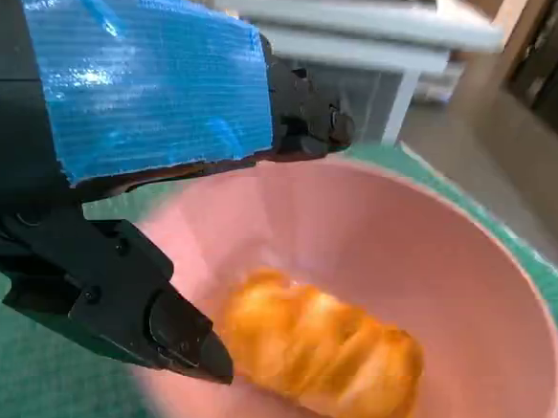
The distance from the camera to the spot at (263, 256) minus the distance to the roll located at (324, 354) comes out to 69 mm.
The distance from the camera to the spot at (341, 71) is 989 mm.
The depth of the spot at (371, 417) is 171 mm.
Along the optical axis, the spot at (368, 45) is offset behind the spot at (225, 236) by 678 mm.
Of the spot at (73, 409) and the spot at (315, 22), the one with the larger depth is the spot at (315, 22).
